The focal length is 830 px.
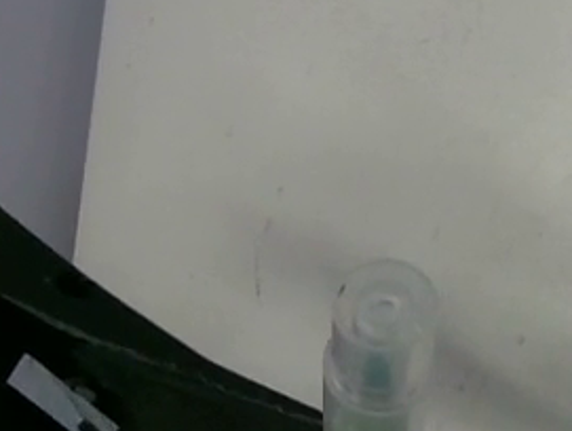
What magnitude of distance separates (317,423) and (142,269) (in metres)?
0.405

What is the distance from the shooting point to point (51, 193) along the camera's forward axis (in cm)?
69.8

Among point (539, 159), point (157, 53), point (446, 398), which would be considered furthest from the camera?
point (157, 53)

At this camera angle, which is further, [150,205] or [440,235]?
[150,205]

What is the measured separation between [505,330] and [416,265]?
0.056 meters

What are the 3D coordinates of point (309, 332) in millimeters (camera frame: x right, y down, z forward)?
(12, 58, 410)

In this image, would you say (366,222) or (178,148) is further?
(178,148)

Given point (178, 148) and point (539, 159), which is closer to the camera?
point (539, 159)

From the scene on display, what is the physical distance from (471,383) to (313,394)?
10.9 cm

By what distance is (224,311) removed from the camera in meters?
0.481

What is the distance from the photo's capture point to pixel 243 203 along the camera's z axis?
468mm

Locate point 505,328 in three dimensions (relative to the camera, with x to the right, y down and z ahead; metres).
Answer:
(0.083, 0.042, 0.306)

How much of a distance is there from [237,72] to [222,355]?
0.159 meters

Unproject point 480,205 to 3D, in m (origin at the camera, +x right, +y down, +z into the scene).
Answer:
(0.076, -0.004, 0.322)

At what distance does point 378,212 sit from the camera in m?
0.372

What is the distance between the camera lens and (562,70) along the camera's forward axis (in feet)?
0.965

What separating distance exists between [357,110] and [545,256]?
0.129 metres

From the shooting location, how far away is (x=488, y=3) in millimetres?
326

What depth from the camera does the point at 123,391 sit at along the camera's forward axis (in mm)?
199

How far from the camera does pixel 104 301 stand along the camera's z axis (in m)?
0.199

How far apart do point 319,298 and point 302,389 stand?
4.8 centimetres

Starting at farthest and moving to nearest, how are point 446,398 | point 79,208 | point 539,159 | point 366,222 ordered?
1. point 79,208
2. point 366,222
3. point 446,398
4. point 539,159

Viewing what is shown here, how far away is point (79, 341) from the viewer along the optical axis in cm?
19.1
